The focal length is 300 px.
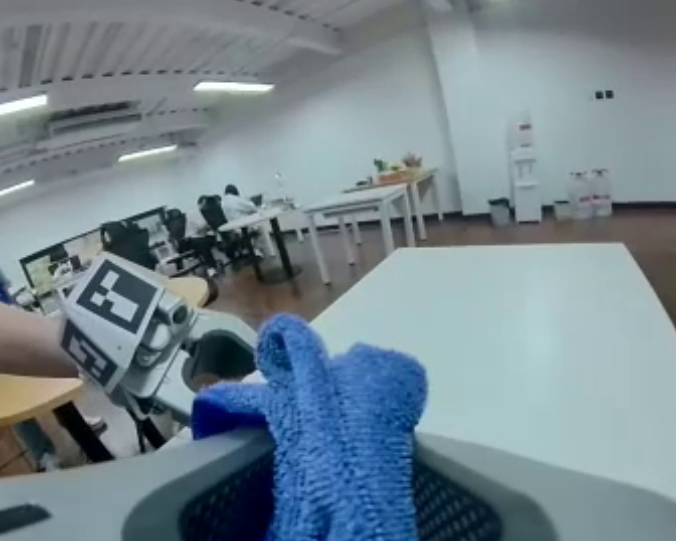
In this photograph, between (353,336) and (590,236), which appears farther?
(590,236)

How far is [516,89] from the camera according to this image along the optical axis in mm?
2913

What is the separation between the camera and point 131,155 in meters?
4.922

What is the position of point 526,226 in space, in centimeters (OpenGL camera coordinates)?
(219.4, 52.2, -319.2)

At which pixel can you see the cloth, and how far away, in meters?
(332, 537), 0.064 meters

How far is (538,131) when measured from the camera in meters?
2.972

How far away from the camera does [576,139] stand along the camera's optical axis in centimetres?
277.1

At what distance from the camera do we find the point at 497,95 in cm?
304.4

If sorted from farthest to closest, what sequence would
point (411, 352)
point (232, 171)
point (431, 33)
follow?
point (232, 171) > point (431, 33) > point (411, 352)

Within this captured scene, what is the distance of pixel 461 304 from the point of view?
51.9 cm

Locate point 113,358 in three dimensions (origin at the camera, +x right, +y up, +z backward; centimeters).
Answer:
(-15.5, -6.1, -17.8)

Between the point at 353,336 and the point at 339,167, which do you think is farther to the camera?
the point at 339,167

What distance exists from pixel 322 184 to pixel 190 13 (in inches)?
121.20

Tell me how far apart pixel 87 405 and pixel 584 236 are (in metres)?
4.704

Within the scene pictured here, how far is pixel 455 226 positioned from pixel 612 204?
1.989m

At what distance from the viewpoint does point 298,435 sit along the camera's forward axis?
0.259ft

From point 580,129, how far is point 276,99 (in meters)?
4.414

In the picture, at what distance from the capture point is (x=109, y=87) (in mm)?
2910
